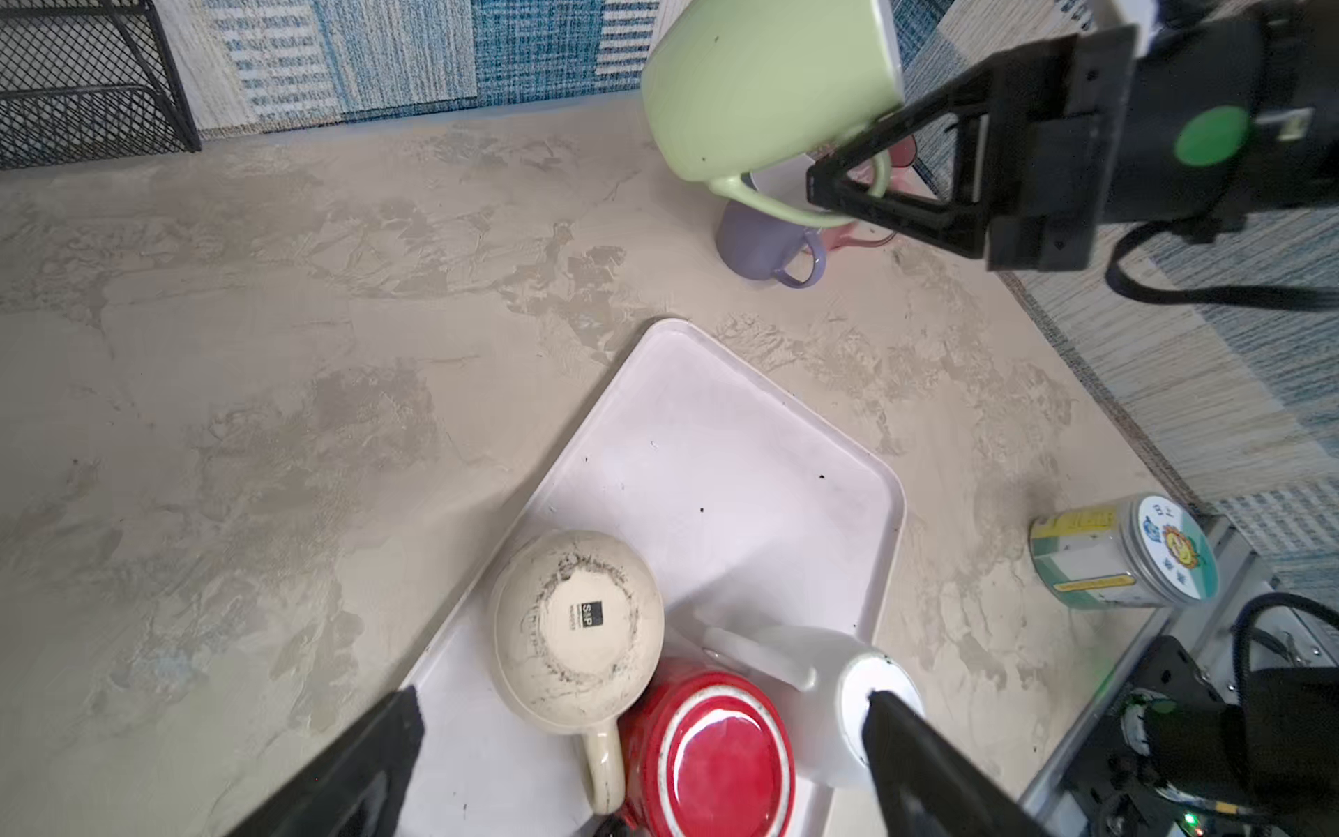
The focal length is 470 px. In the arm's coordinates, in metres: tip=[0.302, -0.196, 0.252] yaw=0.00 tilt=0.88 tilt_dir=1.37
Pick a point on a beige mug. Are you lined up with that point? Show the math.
Beige mug: pixel (574, 605)
Spot straight below the gripper: (565, 638)
Error right in the image ≈ 0.004 m
Error up in the image ≈ 0.014 m
Image right, in the arm's axes = (cos(yaw), sin(yaw)) = (cos(0.00), sin(0.00)) = (1.000, 0.000)
Image up, in the arm's axes = (-sin(yaw), cos(yaw)) = (0.000, 1.000)
Move = error right × image right + error up × image up = 0.004 × (1.000, 0.000) + 0.014 × (0.000, 1.000) = (0.004, 0.014) m
New position = tip + move = (0.302, -0.196) + (0.004, 0.014) = (0.306, -0.182) m
Length of the move = √(0.004² + 0.014²) = 0.015 m
Lined up (within 0.02 m)? 0.015 < 0.02, so yes
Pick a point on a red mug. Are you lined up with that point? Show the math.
Red mug: pixel (708, 762)
Spot straight below the gripper: (565, 638)
Error right in the image ≈ 0.073 m
Error up in the image ≈ -0.053 m
Image right, in the arm's axes = (cos(yaw), sin(yaw)) = (cos(0.00), sin(0.00)) = (1.000, 0.000)
Image up, in the arm's axes = (-sin(yaw), cos(yaw)) = (0.000, 1.000)
Move = error right × image right + error up × image up = 0.073 × (1.000, 0.000) + (-0.053) × (0.000, 1.000) = (0.073, -0.053) m
New position = tip + move = (0.302, -0.196) + (0.073, -0.053) = (0.375, -0.249) m
Length of the move = √(0.073² + (-0.053)²) = 0.090 m
Lined up (within 0.02 m)? 0.090 ≥ 0.02, so no
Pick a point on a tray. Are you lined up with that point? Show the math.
Tray: pixel (760, 513)
Spot straight below the gripper: (565, 638)
Error right in the image ≈ 0.162 m
Error up in the image ≈ 0.080 m
Image right, in the arm's axes = (cos(yaw), sin(yaw)) = (cos(0.00), sin(0.00)) = (1.000, 0.000)
Image up, in the arm's axes = (-sin(yaw), cos(yaw)) = (0.000, 1.000)
Move = error right × image right + error up × image up = 0.162 × (1.000, 0.000) + 0.080 × (0.000, 1.000) = (0.162, 0.080) m
New position = tip + move = (0.302, -0.196) + (0.162, 0.080) = (0.464, -0.116) m
Length of the move = √(0.162² + 0.080²) = 0.181 m
Lined up (within 0.02 m)? 0.181 ≥ 0.02, so no
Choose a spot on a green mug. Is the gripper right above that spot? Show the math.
Green mug: pixel (769, 79)
Spot straight below the gripper: (565, 638)
Error right in the image ≈ 0.060 m
Error up in the image ≈ 0.200 m
Image right, in the arm's axes = (cos(yaw), sin(yaw)) = (cos(0.00), sin(0.00)) = (1.000, 0.000)
Image up, in the arm's axes = (-sin(yaw), cos(yaw)) = (0.000, 1.000)
Move = error right × image right + error up × image up = 0.060 × (1.000, 0.000) + 0.200 × (0.000, 1.000) = (0.060, 0.200) m
New position = tip + move = (0.302, -0.196) + (0.060, 0.200) = (0.362, 0.004) m
Length of the move = √(0.060² + 0.200²) = 0.209 m
Lined up (within 0.02 m)? 0.209 ≥ 0.02, so no
